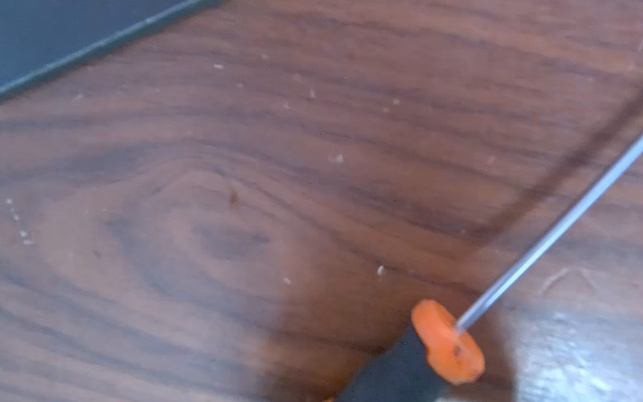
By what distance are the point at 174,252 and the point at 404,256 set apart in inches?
2.39

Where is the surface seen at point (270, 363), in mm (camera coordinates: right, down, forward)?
(-13, 43, 106)

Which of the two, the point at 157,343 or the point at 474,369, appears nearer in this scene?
the point at 474,369

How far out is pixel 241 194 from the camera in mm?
98

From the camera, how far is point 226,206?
99 millimetres

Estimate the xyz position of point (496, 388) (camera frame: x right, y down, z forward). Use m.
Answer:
(0.047, 0.047, 0.094)

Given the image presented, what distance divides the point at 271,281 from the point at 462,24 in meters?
0.074

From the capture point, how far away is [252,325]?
0.344 ft

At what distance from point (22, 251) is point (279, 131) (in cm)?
7.9

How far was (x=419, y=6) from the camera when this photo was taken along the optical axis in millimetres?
80

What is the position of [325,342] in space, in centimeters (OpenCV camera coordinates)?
(0.2, 3.6, 10.2)

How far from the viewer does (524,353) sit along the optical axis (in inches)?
3.59

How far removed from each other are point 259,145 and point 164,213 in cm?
3.1

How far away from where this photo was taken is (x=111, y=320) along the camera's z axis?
114mm

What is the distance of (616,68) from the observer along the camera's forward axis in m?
0.075

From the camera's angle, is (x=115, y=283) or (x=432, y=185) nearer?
(x=432, y=185)

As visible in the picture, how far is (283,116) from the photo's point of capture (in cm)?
9.1

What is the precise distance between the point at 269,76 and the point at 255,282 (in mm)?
49

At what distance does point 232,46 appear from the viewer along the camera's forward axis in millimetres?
90

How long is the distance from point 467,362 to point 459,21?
7.2 cm
